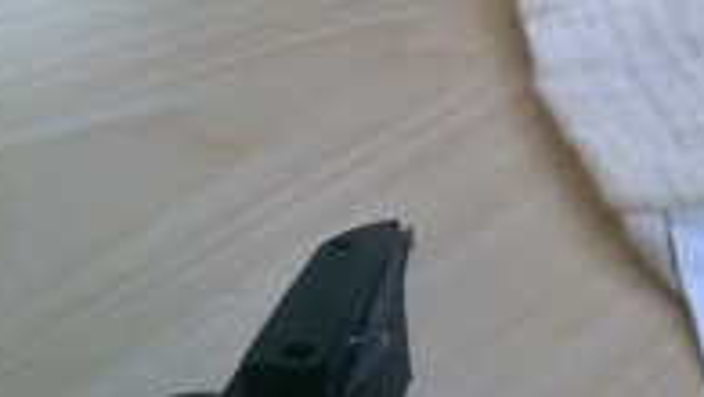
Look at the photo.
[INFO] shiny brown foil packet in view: False
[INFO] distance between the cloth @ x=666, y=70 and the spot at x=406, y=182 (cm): 9.0
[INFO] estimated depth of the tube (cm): Not in the image
